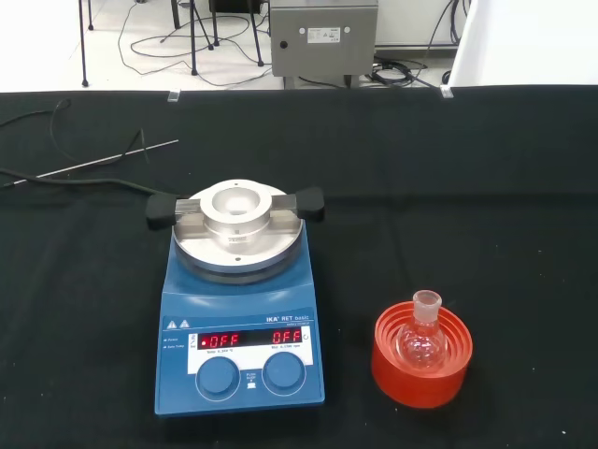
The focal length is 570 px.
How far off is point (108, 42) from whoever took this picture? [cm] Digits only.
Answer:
304.7
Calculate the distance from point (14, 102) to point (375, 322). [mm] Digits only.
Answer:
764
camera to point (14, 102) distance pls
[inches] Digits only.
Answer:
39.7
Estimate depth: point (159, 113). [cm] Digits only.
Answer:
98.8
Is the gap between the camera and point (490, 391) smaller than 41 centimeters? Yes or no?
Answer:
no
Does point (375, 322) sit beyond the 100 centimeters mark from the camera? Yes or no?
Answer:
no
